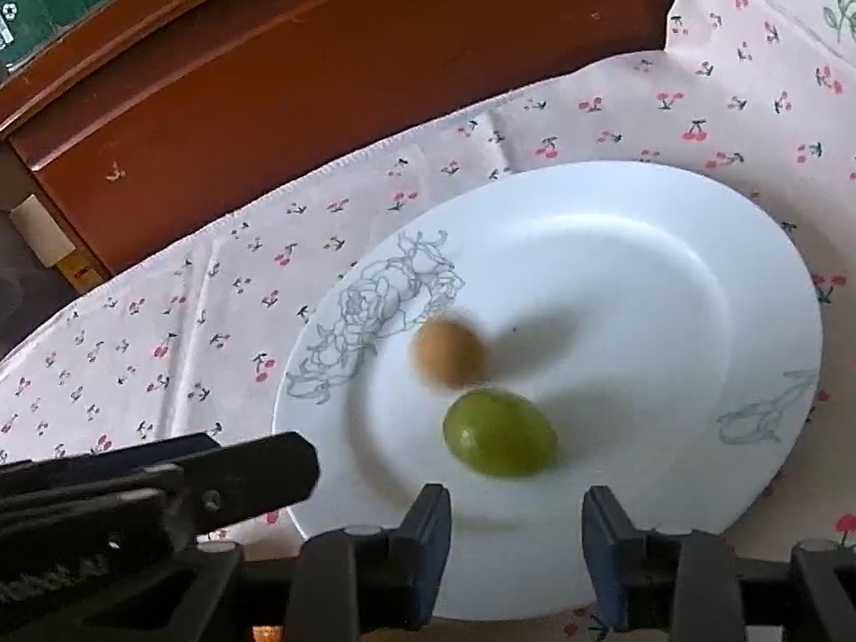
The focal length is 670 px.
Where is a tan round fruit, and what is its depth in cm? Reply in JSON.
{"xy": [446, 350], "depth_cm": 24.4}
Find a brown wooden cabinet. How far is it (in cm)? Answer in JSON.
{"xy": [358, 0], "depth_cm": 33.4}
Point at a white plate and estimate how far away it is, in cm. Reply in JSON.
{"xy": [653, 241], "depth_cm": 26.5}
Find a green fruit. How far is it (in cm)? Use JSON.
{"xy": [499, 432], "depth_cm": 20.5}
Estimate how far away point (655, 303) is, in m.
0.25
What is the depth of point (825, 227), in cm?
24.8
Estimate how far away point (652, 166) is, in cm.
28.2
